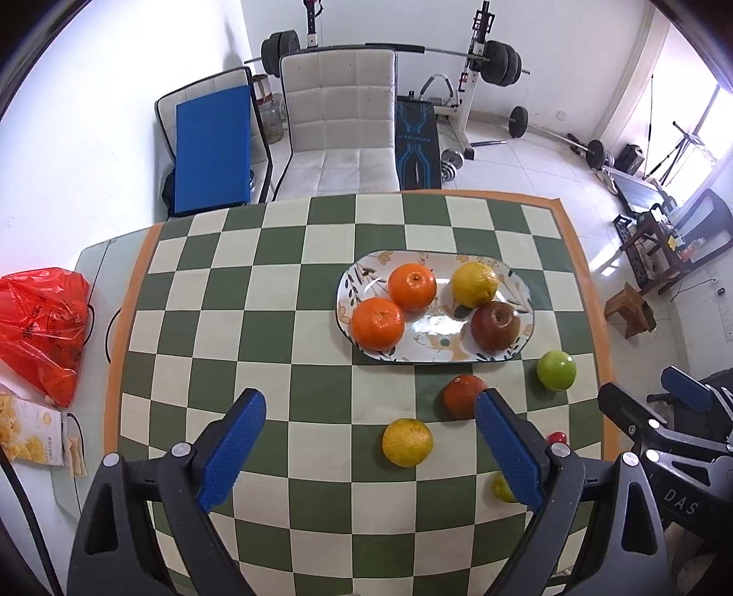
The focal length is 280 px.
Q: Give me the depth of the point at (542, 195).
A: 56.9 inches.
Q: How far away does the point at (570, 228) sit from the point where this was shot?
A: 17.3 inches.
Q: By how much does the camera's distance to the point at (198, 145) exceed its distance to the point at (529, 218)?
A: 9.8 inches.
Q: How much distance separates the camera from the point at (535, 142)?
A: 67.7 inches.
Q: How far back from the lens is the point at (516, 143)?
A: 66.1 inches.
